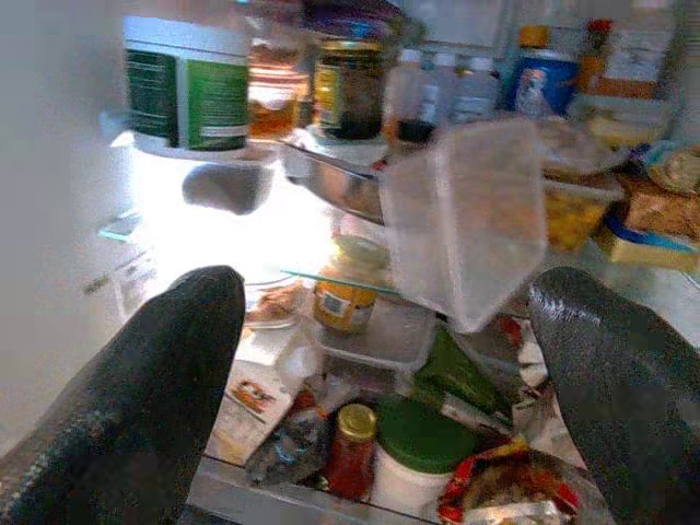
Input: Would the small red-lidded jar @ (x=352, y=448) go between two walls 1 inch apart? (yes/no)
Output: No
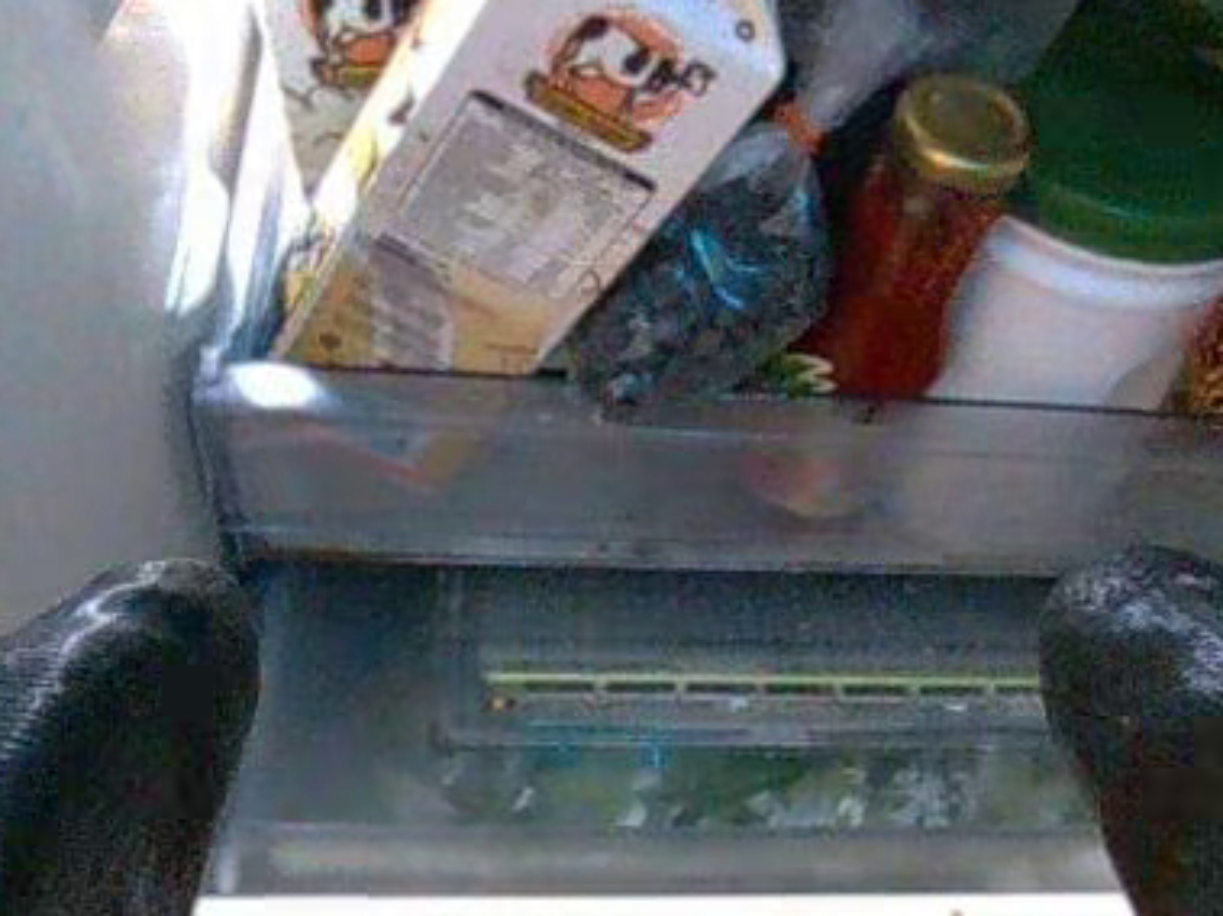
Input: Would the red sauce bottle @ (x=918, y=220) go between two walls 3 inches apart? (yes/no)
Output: Yes
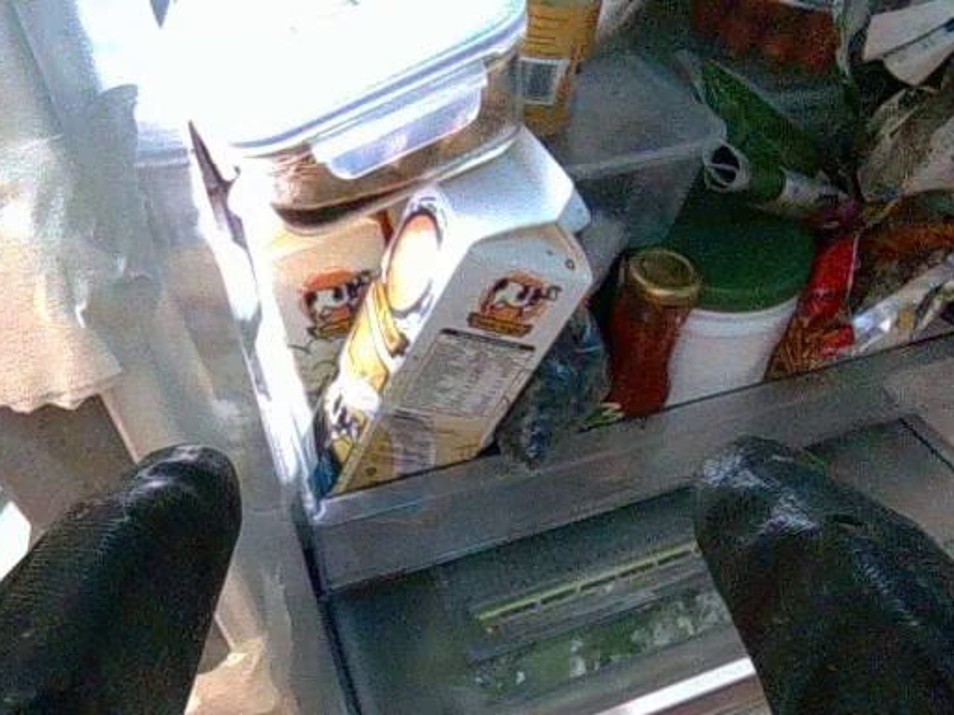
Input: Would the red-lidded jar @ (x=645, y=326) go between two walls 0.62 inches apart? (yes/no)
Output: No
